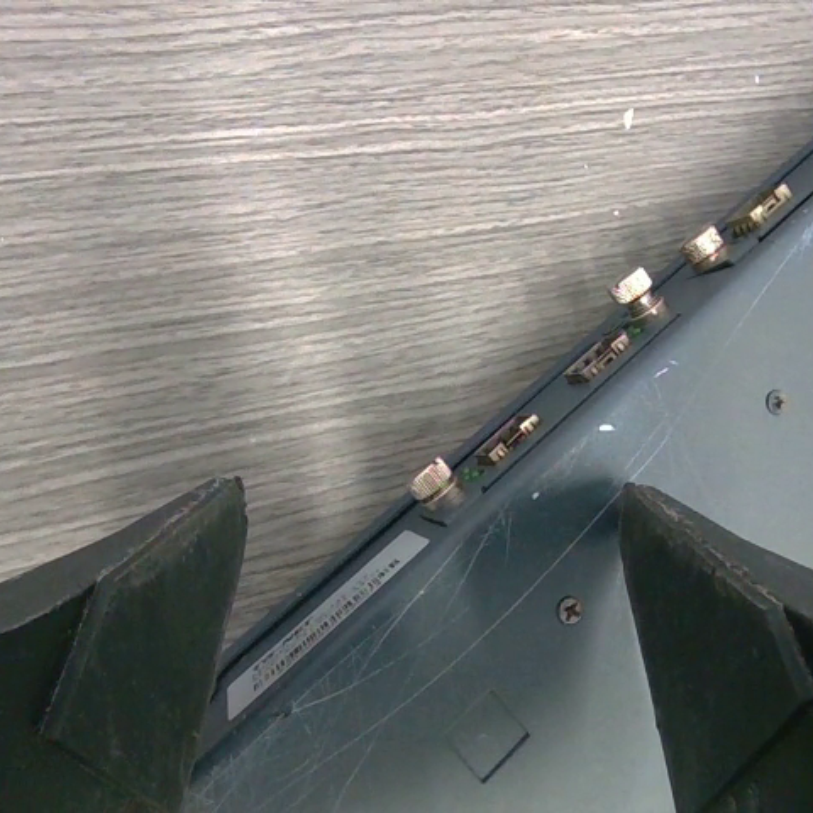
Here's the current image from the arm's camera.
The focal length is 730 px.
Prompt: Estimate how far from the lens the port at 514,432 is. Roughly is fine.
Response: 16 centimeters

Prompt: left or right for the port at 514,432
Response: right

